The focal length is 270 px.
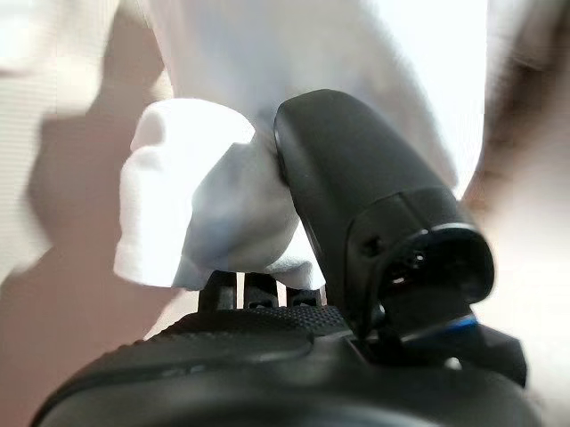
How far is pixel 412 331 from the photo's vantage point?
0.051m

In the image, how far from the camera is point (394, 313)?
54mm

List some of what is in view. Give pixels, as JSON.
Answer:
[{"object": "white cloth", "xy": [200, 205]}]

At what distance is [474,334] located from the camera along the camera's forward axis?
0.167 ft

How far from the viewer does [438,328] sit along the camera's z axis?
0.168ft

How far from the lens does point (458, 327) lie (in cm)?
5.1

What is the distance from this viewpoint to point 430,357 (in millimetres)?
51

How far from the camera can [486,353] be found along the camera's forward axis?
1.98 inches

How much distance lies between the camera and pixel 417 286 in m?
0.058
